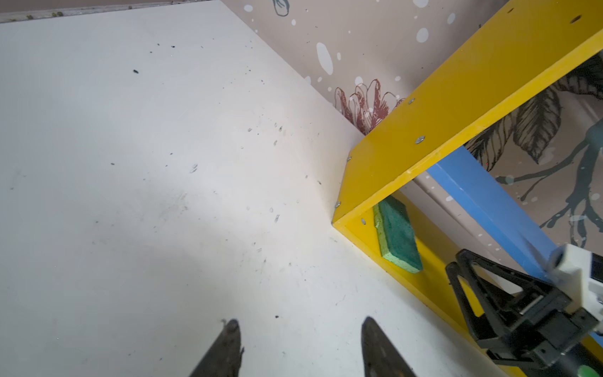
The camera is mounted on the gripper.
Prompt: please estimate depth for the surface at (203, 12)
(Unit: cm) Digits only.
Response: 41.5

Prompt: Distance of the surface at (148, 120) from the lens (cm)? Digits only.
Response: 23.5

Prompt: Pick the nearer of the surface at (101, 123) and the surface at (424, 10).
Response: surface at (101, 123)

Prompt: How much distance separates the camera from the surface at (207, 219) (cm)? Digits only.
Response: 21.7

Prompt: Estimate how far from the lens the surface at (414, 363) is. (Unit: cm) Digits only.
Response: 27.7

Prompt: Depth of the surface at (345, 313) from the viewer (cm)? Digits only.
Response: 25.4

